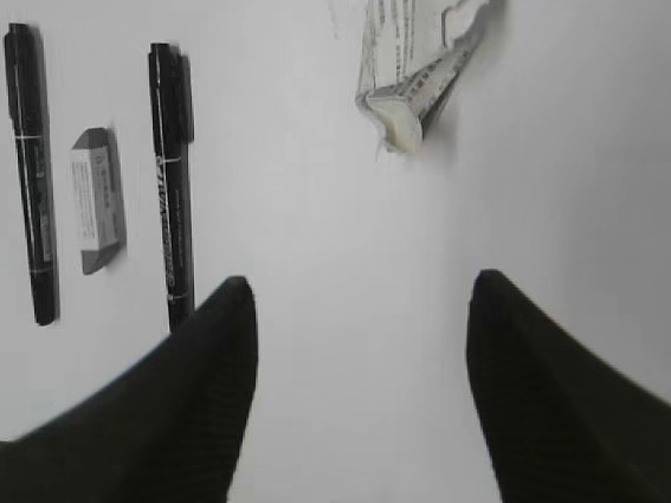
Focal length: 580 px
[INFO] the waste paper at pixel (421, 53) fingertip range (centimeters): 13
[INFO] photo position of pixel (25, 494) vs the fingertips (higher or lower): lower
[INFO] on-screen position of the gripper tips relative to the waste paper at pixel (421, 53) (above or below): below
